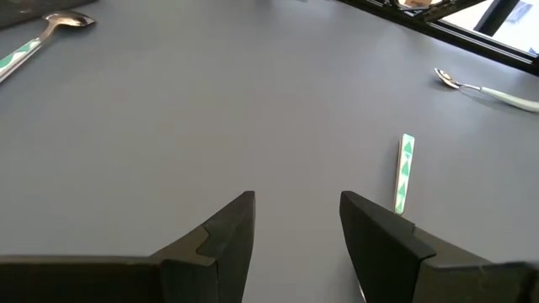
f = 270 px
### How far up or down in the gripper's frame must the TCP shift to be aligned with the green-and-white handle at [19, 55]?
Up: 5.6 centimetres

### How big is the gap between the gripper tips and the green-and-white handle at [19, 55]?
25.2 centimetres

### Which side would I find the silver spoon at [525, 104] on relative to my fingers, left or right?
Right

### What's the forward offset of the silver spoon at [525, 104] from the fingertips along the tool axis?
27.3 centimetres

